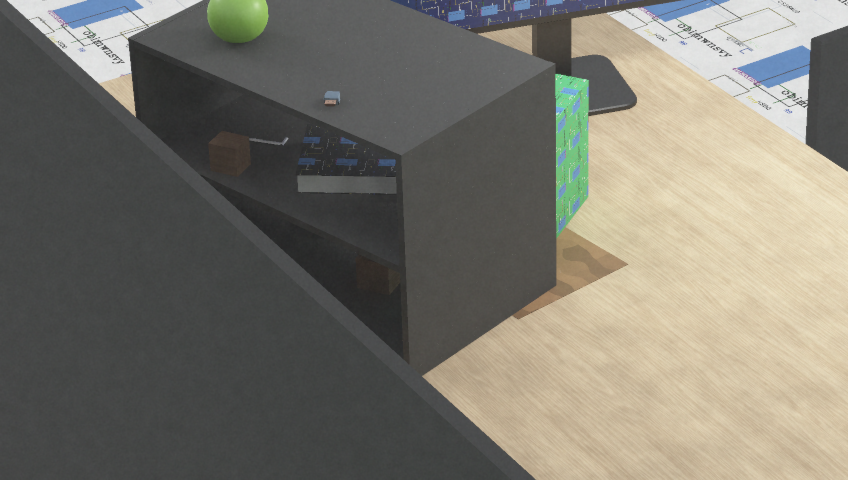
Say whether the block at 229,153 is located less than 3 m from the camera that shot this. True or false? False.
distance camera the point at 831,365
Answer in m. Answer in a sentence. I'd say 3.50 m.
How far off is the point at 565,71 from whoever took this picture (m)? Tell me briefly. Maybe 4.13 m.
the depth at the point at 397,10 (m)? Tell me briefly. Roughly 3.64 m from the viewpoint.
